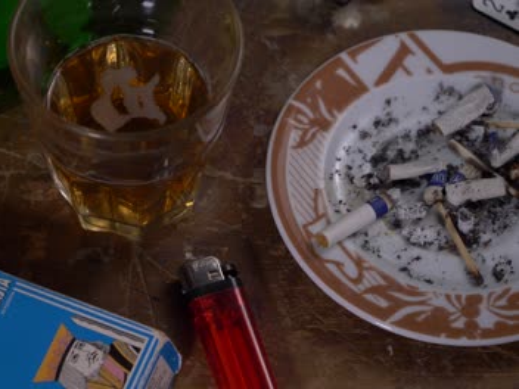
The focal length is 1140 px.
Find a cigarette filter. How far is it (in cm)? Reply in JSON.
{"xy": [354, 221], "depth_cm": 40.7}
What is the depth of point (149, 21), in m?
0.415
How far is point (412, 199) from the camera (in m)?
0.423
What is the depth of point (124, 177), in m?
0.381
